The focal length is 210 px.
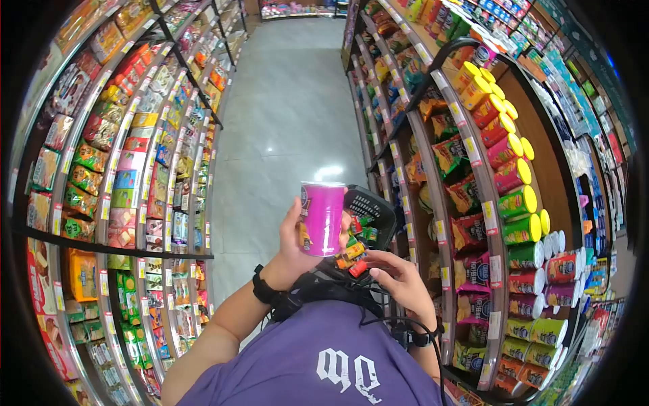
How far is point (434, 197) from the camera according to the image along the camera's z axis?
0.773 meters

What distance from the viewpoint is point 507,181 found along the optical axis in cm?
41.3

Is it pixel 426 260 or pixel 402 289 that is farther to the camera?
pixel 426 260

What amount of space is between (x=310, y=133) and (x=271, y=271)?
1690 millimetres

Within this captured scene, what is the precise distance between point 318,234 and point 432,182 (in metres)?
0.682

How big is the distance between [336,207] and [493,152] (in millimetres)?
533

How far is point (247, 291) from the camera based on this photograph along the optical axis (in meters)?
0.356

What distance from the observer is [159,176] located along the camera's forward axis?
900 mm

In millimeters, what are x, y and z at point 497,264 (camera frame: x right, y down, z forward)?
(491, 176, 424)

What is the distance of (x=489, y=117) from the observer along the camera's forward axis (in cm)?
45.1

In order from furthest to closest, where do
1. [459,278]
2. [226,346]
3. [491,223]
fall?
[459,278] → [491,223] → [226,346]

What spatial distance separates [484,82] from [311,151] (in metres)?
1.602

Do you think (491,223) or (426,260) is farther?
(426,260)

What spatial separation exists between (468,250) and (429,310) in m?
0.465

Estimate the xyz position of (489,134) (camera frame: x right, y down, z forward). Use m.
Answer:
(0.509, -0.215, 0.468)

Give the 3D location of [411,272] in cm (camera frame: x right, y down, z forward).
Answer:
(15.7, 12.6, 34.1)

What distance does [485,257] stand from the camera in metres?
0.532

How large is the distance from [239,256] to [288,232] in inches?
49.94

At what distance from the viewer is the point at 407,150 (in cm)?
109.7

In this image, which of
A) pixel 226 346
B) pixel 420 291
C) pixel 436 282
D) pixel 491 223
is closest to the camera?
pixel 226 346

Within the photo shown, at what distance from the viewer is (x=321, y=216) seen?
30.2cm

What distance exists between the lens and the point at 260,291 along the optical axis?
354 mm

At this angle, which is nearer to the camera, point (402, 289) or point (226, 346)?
point (226, 346)
